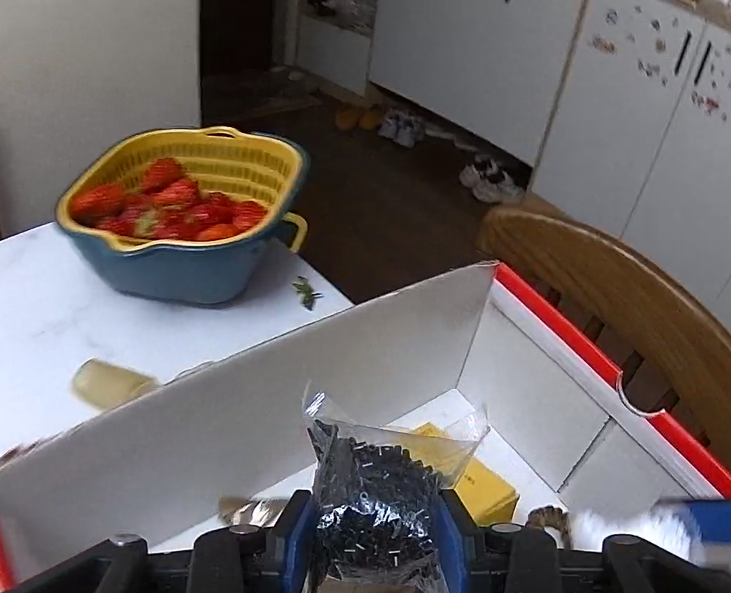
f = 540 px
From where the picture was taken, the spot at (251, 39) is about 276.1 cm away.
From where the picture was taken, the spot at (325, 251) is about 173.9 cm away.
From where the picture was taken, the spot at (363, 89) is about 255.5 cm away.
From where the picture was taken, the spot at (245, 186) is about 46.0 cm away.
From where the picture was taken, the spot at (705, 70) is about 129.3 cm away.
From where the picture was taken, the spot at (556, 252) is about 51.3 cm away.
